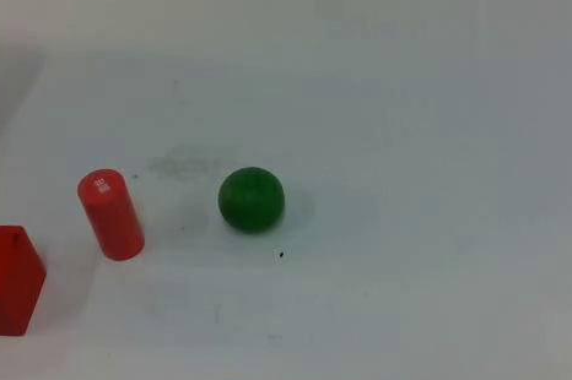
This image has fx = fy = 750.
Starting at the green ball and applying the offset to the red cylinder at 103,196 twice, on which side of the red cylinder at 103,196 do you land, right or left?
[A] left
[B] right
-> [A]
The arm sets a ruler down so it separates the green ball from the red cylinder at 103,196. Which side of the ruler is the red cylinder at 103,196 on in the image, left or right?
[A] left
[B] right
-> [A]
